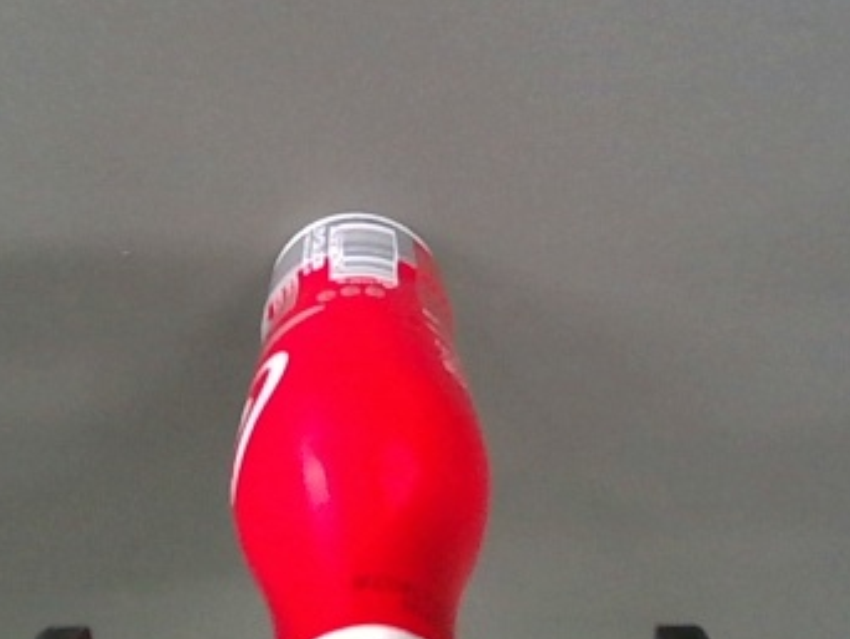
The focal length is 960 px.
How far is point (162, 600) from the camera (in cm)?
32.8
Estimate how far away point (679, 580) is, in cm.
34.3
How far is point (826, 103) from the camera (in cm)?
28.2
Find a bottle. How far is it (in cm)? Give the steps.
Position in the image: (359, 476)
Edge pixels: (244, 548), (478, 548)
Apparent size = 478 - 244 = 234 px
Real size ≈ 3.9 cm
Depth = focal length · real size / apparent size = 960 · 3.9 / 234 = 16.0 cm
